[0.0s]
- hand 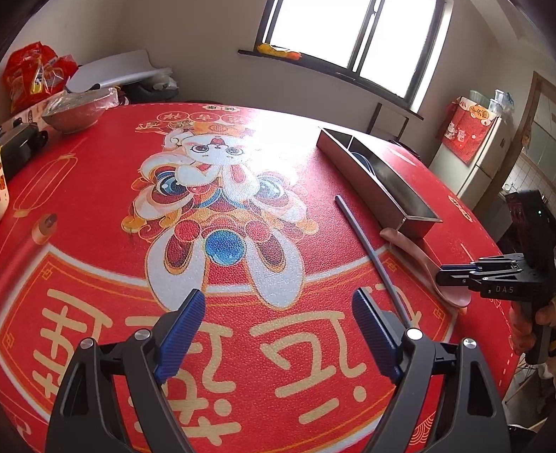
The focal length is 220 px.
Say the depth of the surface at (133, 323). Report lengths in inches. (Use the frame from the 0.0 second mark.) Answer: ~4.3 in.
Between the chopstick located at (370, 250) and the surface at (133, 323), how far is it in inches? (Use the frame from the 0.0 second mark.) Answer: ~8.7 in.
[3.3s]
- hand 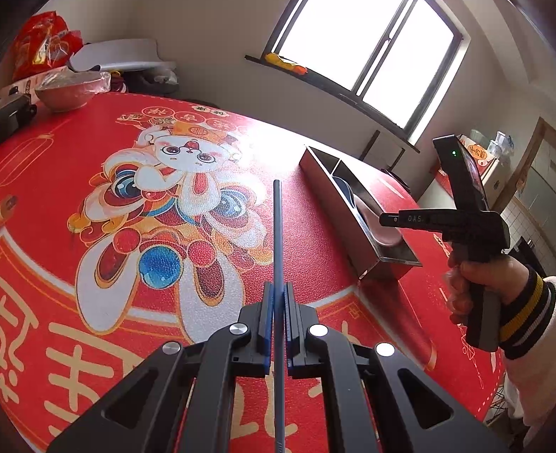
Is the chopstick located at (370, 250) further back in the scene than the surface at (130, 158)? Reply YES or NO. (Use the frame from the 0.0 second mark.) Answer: NO.
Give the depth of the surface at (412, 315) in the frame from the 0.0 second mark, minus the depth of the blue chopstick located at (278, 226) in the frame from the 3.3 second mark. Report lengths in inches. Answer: 1.2 in.
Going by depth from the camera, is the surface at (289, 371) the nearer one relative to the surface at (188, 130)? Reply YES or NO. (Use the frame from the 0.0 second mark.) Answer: YES.
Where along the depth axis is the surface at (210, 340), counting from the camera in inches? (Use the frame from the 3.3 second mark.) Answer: ~2.8 in.
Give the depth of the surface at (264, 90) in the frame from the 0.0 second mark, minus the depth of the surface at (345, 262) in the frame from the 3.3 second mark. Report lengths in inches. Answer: 34.7 in.
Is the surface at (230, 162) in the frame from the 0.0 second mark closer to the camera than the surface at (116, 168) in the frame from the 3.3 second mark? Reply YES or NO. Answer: NO.
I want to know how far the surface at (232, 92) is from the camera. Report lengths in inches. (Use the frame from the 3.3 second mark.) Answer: ~41.7 in.
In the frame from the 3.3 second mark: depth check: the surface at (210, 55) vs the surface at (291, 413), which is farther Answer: The surface at (210, 55).
